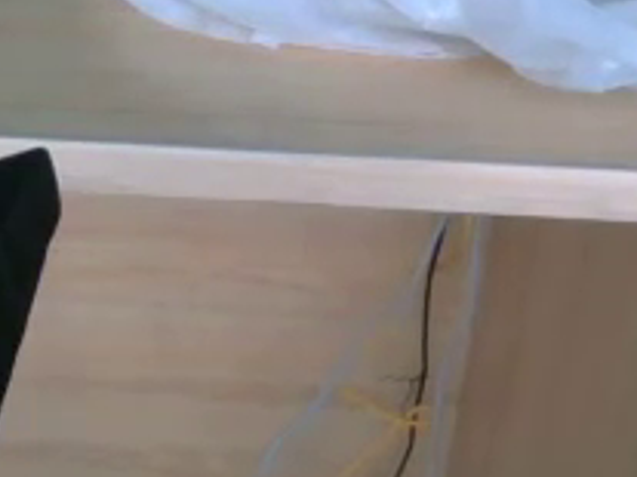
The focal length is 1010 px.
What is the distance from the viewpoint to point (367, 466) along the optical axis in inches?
43.60

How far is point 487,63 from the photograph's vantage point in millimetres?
356

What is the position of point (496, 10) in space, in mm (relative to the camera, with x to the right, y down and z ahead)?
(54, -68, 302)

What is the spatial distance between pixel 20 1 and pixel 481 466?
63.3 centimetres

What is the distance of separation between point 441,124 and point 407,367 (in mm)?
711

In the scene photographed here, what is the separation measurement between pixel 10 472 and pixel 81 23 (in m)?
0.93

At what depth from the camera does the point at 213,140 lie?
12.33 inches

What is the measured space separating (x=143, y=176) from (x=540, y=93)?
5.30 inches

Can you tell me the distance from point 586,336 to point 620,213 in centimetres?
29.0

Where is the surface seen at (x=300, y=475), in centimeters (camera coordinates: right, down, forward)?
(-1.8, 26.2, 113.3)

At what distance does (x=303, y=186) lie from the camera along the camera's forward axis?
31.3cm

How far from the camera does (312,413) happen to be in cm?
107.2

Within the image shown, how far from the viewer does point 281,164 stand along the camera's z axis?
31.0 cm

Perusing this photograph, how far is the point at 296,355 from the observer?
41.28 inches

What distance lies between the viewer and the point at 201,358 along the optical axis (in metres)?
1.06

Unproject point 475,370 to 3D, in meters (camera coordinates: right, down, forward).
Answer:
(0.145, 0.122, 0.928)

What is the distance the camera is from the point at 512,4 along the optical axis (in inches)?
11.70

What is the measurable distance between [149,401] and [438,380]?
31.5cm
